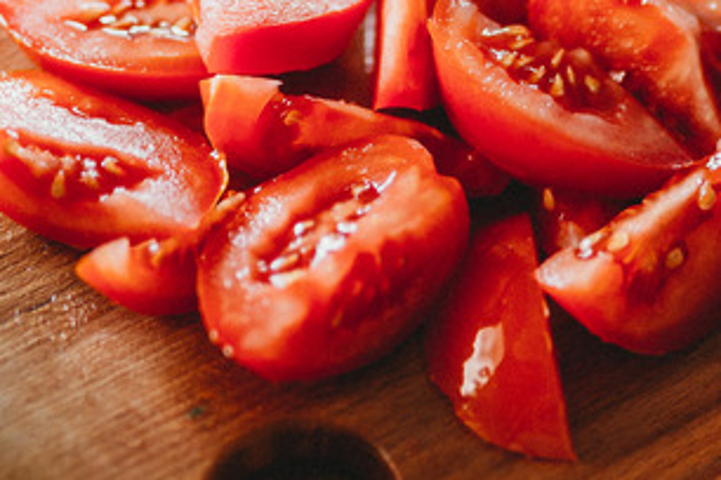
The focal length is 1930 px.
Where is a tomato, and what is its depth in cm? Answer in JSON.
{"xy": [319, 128], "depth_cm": 38.5}
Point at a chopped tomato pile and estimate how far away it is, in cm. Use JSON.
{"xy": [389, 132], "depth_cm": 38.8}
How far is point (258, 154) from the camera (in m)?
0.387
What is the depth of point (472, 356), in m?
0.380
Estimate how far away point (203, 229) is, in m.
0.376
